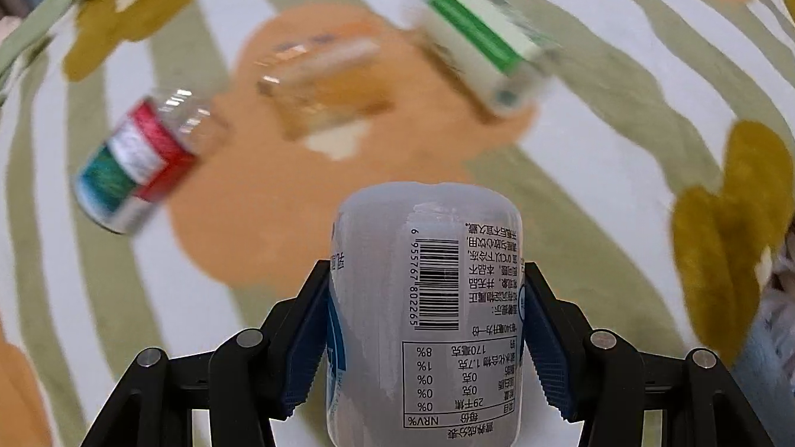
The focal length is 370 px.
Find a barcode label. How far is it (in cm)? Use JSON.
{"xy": [439, 256], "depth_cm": 8.2}
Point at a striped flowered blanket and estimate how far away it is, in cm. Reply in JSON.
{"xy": [659, 165], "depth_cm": 22.3}
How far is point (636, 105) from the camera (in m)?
0.246
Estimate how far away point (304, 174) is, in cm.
23.2
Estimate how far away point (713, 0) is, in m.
0.318
